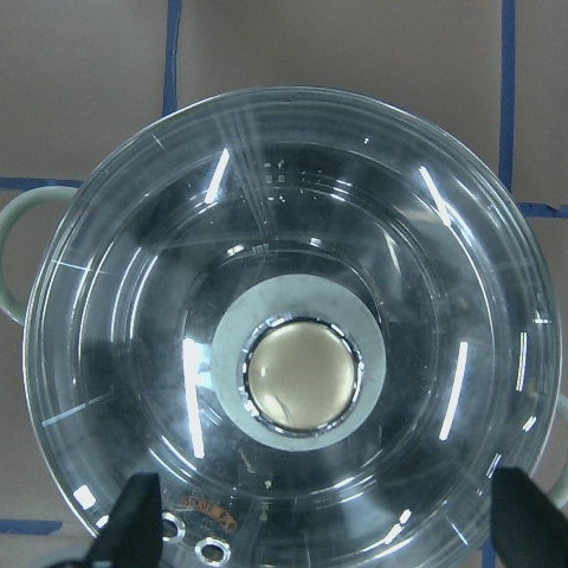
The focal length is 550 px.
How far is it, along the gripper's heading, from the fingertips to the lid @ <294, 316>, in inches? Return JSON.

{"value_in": 1.5}

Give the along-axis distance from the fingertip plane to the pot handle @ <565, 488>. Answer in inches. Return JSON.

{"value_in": 4.0}

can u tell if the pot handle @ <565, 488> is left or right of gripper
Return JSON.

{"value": "right"}

